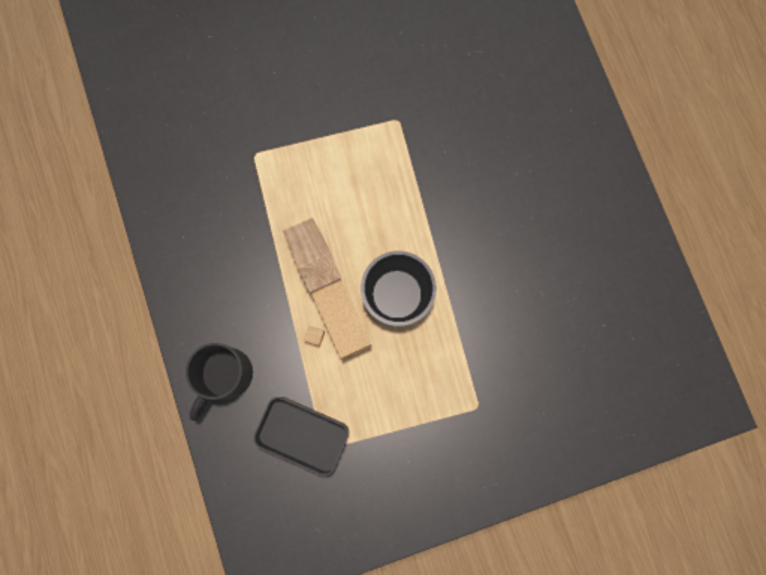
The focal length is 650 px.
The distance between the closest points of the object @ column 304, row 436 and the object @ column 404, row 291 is 14.8 centimeters.
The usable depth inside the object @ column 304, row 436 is 3.9 centimeters.
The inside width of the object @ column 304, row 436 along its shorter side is 6.8 centimeters.
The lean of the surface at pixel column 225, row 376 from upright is 90 deg.
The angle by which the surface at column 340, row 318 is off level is 0 deg.
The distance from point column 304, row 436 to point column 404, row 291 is 25.0 centimeters.
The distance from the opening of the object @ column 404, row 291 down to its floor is 5.7 centimeters.
